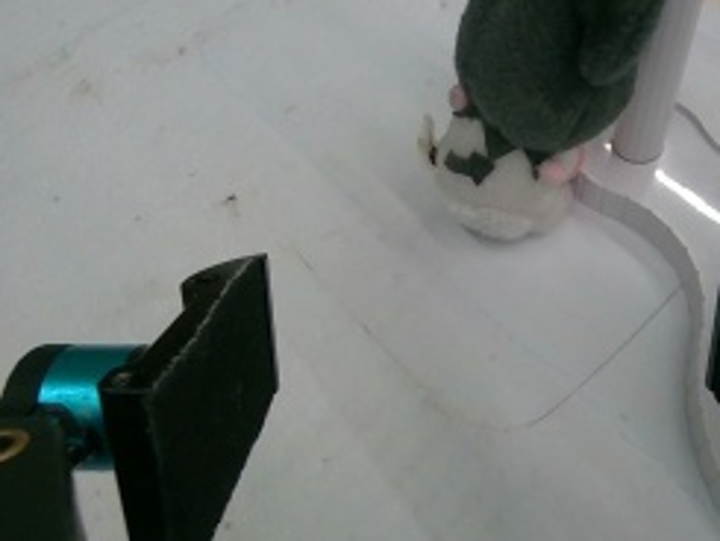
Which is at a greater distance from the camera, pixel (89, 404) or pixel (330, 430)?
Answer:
Pixel (330, 430)
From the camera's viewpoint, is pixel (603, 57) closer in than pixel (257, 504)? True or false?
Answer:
True
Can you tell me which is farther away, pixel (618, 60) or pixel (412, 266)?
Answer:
Pixel (412, 266)
